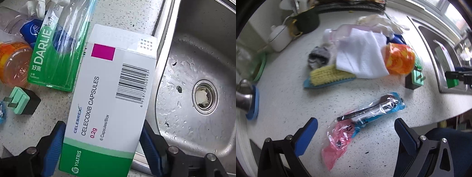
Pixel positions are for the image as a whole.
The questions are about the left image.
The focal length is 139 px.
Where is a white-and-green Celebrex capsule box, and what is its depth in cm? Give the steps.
Location: (111, 105)
Endpoints: (73, 96), (146, 113)
Size in the image = √((146 - 73)² + (113 - 96)²) = 75 px
Physical size ≈ 5.6 cm
Distance from the camera = focal length × physical size / size in the image = 139 × 5.6 / 75 = 10.4 cm
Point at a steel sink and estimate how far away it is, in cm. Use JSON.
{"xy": [215, 45], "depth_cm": 32.0}
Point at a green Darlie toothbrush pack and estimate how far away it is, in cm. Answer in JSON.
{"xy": [61, 39], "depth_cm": 17.4}
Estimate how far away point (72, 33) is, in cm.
18.1
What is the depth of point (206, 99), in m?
0.340
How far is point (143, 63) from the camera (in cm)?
10.7
